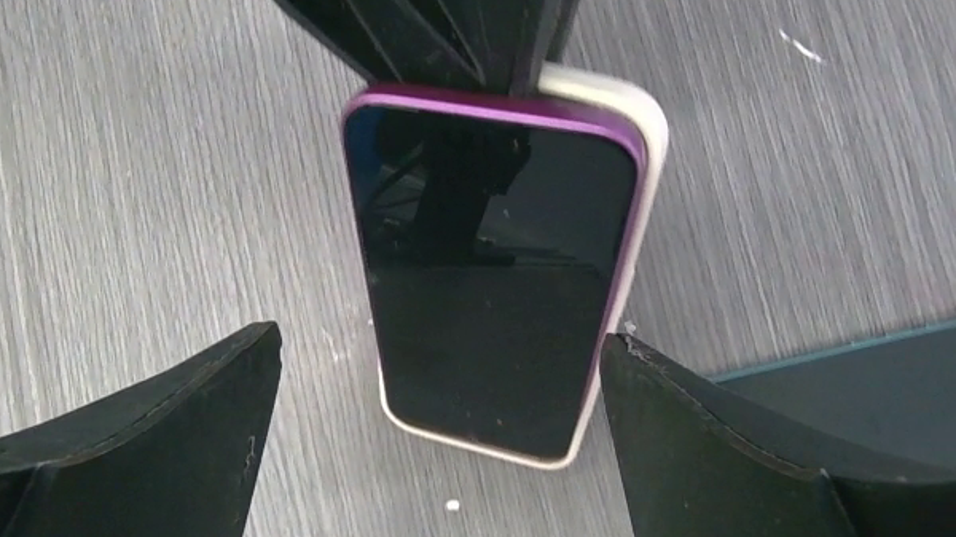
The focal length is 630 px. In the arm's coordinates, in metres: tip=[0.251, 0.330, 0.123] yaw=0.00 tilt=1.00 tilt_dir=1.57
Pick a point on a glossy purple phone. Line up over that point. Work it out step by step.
Glossy purple phone: at (501, 212)
Spot straight below the gripper: (439, 348)
Error right in the image ≈ 0.015 m
Error up in the image ≈ 0.032 m
Image right, in the arm's axes = (cos(yaw), sin(yaw)) = (cos(0.00), sin(0.00)) = (1.000, 0.000)
Image up, in the arm's axes = (-sin(yaw), cos(yaw)) = (0.000, 1.000)
Move = error right × image right + error up × image up = 0.015 × (1.000, 0.000) + 0.032 × (0.000, 1.000) = (0.015, 0.032) m
Goal = tip + move = (0.251, 0.330) + (0.015, 0.032) = (0.266, 0.362) m
Length of the move = √(0.015² + 0.032²) = 0.035 m
Lined up already (within 0.02 m)? 0.035 ≥ 0.02, so no
